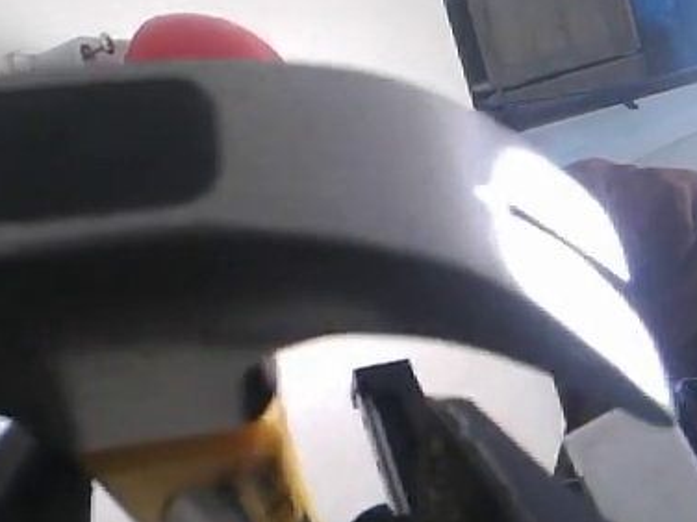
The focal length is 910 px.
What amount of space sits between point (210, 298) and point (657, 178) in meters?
1.28

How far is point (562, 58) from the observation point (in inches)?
153.33

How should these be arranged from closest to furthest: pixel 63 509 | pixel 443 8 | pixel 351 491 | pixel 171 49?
pixel 63 509
pixel 171 49
pixel 351 491
pixel 443 8

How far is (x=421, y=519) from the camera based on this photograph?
0.393ft

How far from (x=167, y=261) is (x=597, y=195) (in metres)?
1.27

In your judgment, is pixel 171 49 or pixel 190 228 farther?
pixel 171 49

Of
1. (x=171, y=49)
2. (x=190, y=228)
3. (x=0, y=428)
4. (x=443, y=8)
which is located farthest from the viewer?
(x=443, y=8)

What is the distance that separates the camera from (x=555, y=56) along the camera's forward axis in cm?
391.2

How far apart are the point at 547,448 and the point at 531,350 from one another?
869 mm

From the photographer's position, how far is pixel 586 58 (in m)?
3.85

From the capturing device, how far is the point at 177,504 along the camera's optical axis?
3.82 inches

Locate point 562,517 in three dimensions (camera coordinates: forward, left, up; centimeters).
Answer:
(9.0, -2.0, -2.4)

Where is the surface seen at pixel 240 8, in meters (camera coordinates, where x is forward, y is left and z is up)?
(0.485, 0.058, 0.137)

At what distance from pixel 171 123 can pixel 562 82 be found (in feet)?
12.97

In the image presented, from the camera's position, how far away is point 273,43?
1.687ft

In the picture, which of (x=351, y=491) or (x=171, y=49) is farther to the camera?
(x=351, y=491)

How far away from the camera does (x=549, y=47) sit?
3.94 metres

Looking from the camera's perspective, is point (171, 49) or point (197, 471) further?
point (171, 49)

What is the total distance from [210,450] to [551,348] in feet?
0.12

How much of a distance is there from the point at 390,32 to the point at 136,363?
696mm

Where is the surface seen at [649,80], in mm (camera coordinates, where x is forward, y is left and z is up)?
(2264, -714, 434)

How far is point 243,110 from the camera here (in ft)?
0.20

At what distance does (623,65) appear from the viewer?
12.232ft
